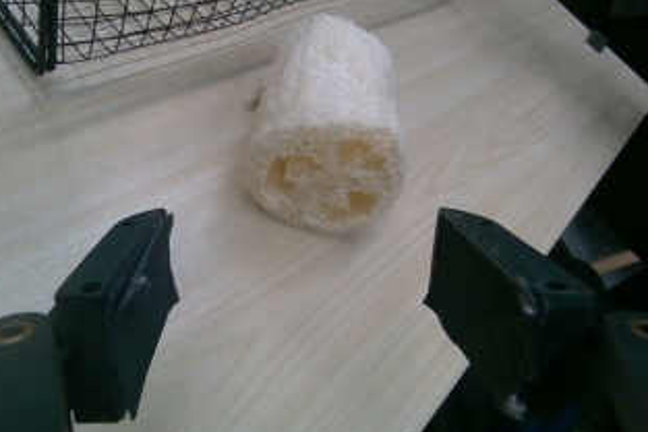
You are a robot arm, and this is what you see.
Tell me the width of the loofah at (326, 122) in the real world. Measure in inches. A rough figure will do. 2 in wide.
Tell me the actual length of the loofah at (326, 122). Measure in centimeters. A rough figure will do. Probably 10 cm.
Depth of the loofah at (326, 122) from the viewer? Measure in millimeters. I'd estimate 156 mm.
